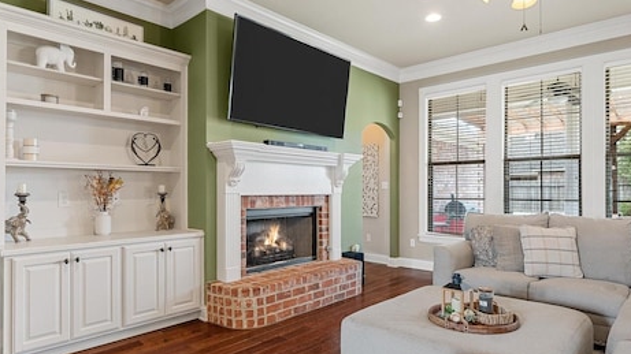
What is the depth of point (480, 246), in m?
3.656
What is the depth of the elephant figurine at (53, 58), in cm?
306.8
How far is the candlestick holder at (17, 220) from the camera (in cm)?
293.4
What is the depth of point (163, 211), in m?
3.781
